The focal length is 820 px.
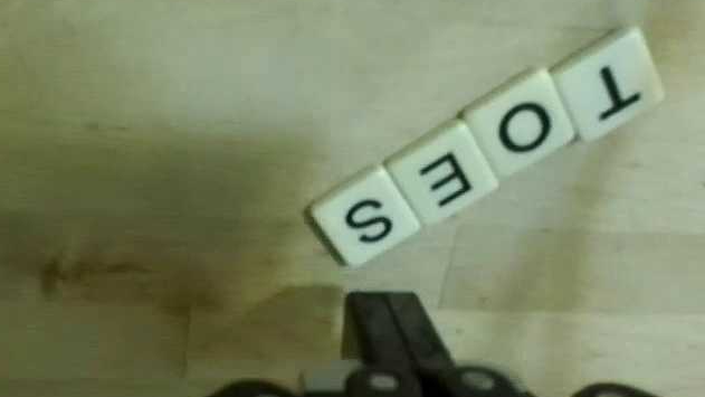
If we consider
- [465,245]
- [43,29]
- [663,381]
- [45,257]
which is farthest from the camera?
[663,381]

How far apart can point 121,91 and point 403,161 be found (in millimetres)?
61

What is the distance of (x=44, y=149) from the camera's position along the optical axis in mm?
164

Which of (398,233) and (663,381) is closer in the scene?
(398,233)

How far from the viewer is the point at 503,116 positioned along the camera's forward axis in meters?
0.179

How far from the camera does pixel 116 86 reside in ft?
0.529

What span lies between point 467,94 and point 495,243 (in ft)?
0.128

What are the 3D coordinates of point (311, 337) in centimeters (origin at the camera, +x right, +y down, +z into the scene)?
(-1.0, 3.4, 20.1)

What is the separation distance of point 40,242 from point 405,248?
8.3 centimetres

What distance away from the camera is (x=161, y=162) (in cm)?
17.1

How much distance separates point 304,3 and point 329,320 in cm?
7.7

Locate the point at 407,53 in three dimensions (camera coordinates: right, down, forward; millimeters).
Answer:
(10, -29, 172)

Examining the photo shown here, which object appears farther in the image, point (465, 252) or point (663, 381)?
point (663, 381)

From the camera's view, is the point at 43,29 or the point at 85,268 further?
the point at 85,268

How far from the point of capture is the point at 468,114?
178 mm

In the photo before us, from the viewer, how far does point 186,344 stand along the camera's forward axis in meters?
0.195

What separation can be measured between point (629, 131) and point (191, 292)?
0.103 meters

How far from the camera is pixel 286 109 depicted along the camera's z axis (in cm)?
17.2

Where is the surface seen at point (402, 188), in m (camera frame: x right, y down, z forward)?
(0.010, -0.002, 0.182)

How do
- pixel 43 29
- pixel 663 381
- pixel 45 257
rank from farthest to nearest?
pixel 663 381
pixel 45 257
pixel 43 29

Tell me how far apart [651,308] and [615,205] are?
0.114 ft

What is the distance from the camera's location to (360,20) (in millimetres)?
166

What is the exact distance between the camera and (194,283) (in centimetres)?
18.7
